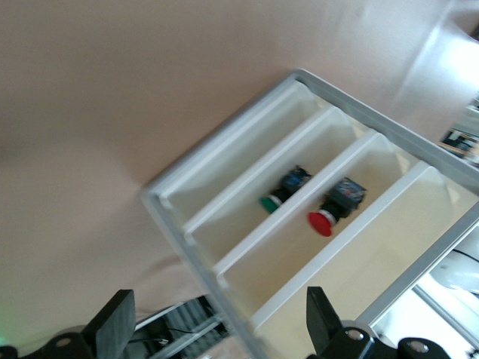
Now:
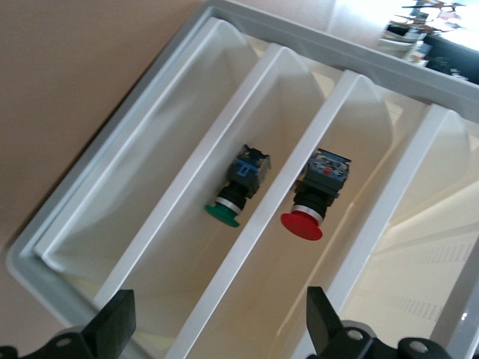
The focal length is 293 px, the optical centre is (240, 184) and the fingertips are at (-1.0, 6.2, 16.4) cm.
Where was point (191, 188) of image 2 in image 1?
[253, 183]
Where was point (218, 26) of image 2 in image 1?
[297, 85]
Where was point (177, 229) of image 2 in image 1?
[238, 207]
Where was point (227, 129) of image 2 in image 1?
[285, 150]
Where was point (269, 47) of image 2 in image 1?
[326, 105]
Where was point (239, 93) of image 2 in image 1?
[299, 129]
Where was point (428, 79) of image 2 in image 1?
[419, 143]
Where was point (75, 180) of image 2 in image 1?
[187, 159]
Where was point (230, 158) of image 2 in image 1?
[284, 170]
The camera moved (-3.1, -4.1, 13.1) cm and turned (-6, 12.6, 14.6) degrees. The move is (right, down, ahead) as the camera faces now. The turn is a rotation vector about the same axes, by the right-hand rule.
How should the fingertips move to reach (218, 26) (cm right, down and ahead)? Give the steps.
In image 1: (297, 85)
Lens distortion: small, but the shift is too small to rely on once the turn is undone
Depth by eye ≈ 25.9 cm
Right of the camera = (x - centre x) * depth / focal length = (218 - 240) * 25.9 / 293 = -1.9 cm
Down from the camera = (y - centre y) * depth / focal length = (26 - 184) * 25.9 / 293 = -14.0 cm
From the fingertips = (right, down, depth) - fingertips = (-1.9, -14.0, 25.9) - (-1.0, 6.2, 16.4) = (-0.9, -20.2, 9.5) cm
Between the fingers? no
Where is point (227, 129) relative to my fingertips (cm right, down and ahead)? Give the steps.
In image 1: (285, 150)
Lens distortion: small
Corrected for the turn = (285, 150) rotated by (6, -12.6, -14.6) degrees = (207, 117)
Disparity in x = 207 - 227 = -20 px
Pixels from centre = 207 - 240 = -33 px
Depth = (focal length * move right - pixels from centre * move ahead) / disparity = (293 * (-3.1) - (-33) * 13.1) / (-20) = (-908.3 - (-432.3)) / (-20) = -476 / (-20) = 23.8 cm
Right of the camera = (x - centre x) * depth / focal length = (227 - 240) * 23.8 / 293 = -1.1 cm
Down from the camera = (y - centre y) * depth / focal length = (129 - 184) * 23.8 / 293 = -4.5 cm
From the fingertips = (right, down, depth) - fingertips = (-1.1, -4.5, 23.8) - (-1.0, 6.2, 16.4) = (-0.1, -10.7, 7.4) cm
Between the fingers? no
